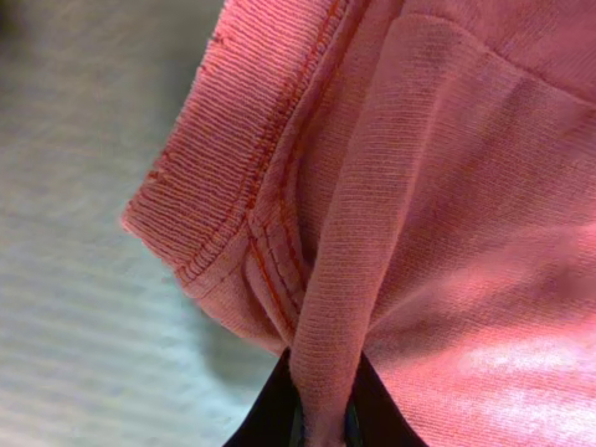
> Is the point at column 441, row 179 nearer than 1in to the camera or not?
No.
> How far away does the coral cloth at column 333, row 359 sit from the point where this was shot, in inches? Answer in a sentence.
It's about 3.0in away.
> What's the camera depth reading for the point at column 82, row 183, in inches? Answer in a sentence.
I'd estimate 3.6in.
> Need the closer of the point at column 587, row 111 and the point at column 14, row 406 to the camera. Tell me briefly.
The point at column 587, row 111, I think.
